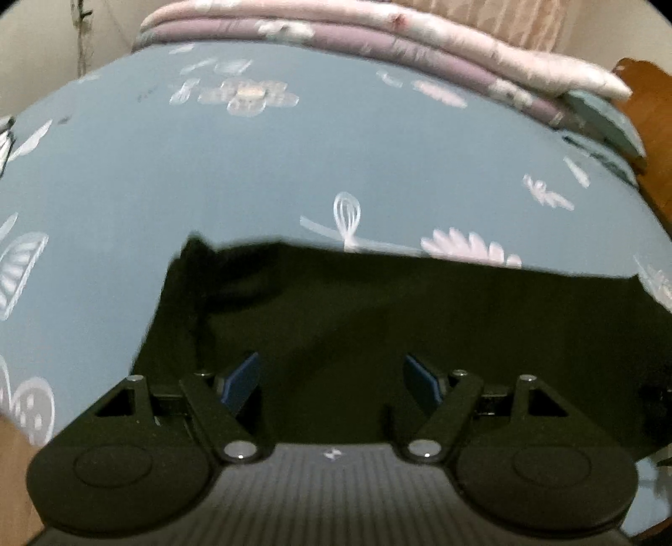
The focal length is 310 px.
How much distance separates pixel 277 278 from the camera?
220 millimetres

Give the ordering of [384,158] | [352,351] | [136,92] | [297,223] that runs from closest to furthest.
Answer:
[352,351], [297,223], [384,158], [136,92]

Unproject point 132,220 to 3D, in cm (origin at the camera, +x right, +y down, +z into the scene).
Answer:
(-19.8, -6.3, 25.9)

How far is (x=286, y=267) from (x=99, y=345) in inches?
6.26

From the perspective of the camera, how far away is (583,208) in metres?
0.452

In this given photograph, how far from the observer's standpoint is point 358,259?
24.4 centimetres

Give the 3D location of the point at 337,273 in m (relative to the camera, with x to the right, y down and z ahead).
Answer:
(0.003, -0.008, 0.236)

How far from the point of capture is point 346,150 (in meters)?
0.382

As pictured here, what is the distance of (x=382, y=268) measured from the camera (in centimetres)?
24.6

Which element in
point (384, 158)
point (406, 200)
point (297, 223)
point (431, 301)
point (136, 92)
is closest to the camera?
point (431, 301)

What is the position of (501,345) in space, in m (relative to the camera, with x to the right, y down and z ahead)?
(0.140, 0.051, 0.230)

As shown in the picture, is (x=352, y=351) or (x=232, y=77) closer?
(x=352, y=351)

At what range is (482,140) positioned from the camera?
0.510 meters

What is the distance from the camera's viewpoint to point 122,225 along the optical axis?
0.253m

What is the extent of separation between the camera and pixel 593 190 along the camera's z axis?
537mm

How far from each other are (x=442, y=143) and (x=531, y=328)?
1.120ft

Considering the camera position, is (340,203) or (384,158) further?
(384,158)

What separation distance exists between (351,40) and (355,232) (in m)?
0.860

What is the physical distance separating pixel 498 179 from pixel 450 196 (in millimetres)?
142

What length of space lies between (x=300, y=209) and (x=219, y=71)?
51.4 cm

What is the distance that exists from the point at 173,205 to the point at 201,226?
4.8 cm

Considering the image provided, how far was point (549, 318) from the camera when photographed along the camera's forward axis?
256 millimetres

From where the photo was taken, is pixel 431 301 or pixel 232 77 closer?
pixel 431 301
